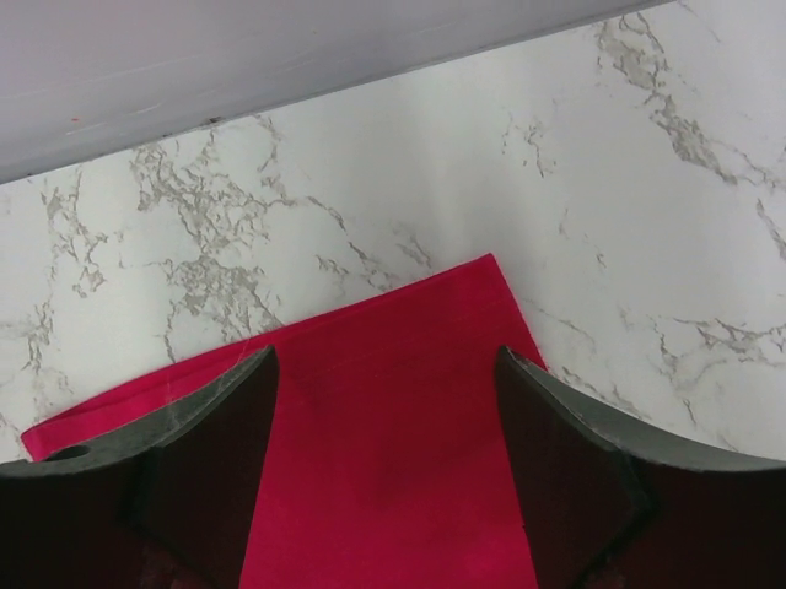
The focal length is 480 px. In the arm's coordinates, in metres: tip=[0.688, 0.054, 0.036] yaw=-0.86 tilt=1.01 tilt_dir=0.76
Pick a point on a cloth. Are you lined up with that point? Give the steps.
Cloth: at (388, 491)
Where the gripper would land, going straight down: (387, 362)
Offset right in the image ~ 0.000 m
Offset up in the image ~ -0.042 m
Image right, in the arm's axes = (cos(yaw), sin(yaw)) = (cos(-0.86), sin(-0.86)) = (0.652, -0.758)
Image up, in the arm's axes = (-sin(yaw), cos(yaw)) = (0.758, 0.652)
Move = offset right * image right + offset up * image up = 0.000 * (0.652, -0.758) + (-0.042) * (0.758, 0.652) = (-0.032, -0.027) m
New position = tip + move = (0.688, 0.054) + (-0.032, -0.027) = (0.656, 0.027) m
Distance to move = sqrt((-0.032)**2 + (-0.027)**2) = 0.042 m
Lined up (within 0.02 m)? 0.042 >= 0.02, so no
